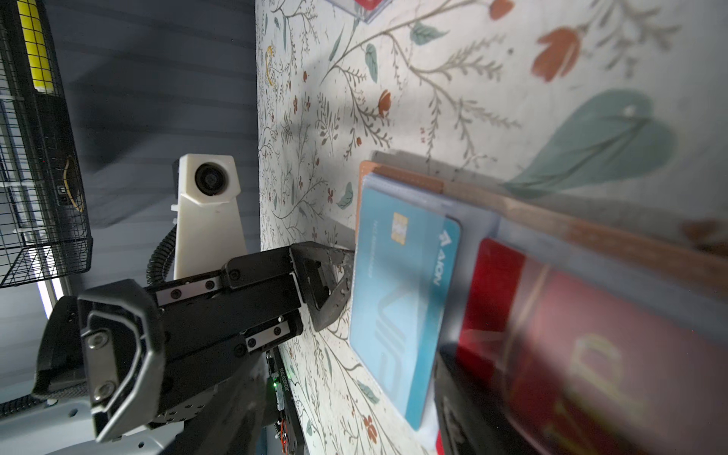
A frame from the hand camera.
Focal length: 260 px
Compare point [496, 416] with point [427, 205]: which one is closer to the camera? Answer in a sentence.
Comparing point [496, 416] and point [427, 205], the smaller distance from the camera belongs to point [496, 416].
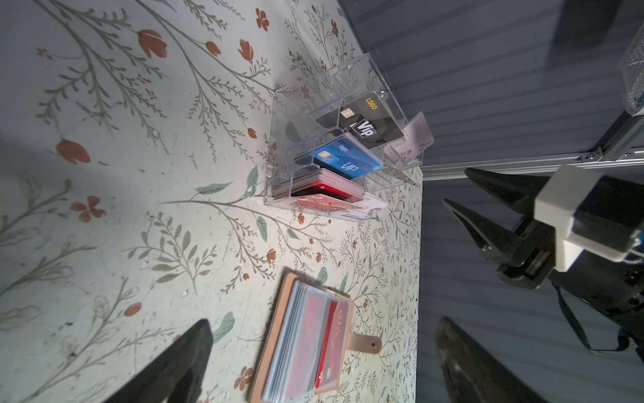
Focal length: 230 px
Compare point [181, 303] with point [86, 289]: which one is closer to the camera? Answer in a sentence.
Comparing point [181, 303] and point [86, 289], the smaller distance from the camera belongs to point [86, 289].
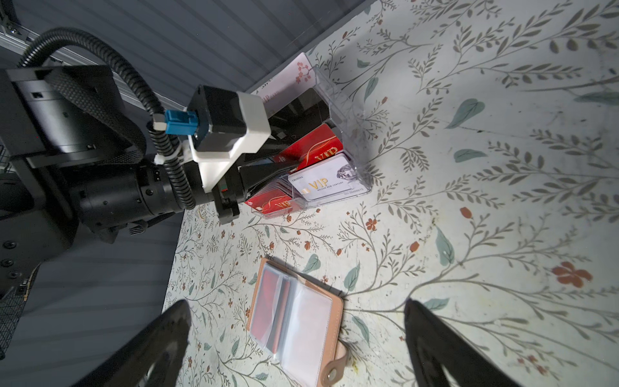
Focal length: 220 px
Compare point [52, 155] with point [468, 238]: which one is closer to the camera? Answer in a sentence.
Comparing point [52, 155] and point [468, 238], the smaller distance from the camera belongs to point [52, 155].
